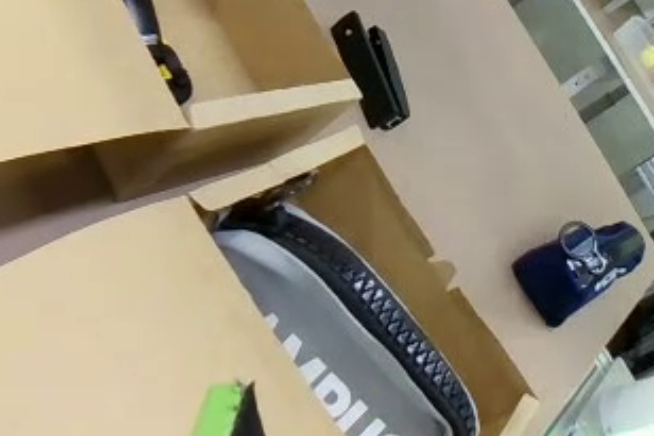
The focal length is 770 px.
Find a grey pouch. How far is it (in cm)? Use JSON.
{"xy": [393, 394], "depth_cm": 39.9}
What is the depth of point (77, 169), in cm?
44.6
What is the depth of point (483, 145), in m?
0.883
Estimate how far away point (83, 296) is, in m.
0.291
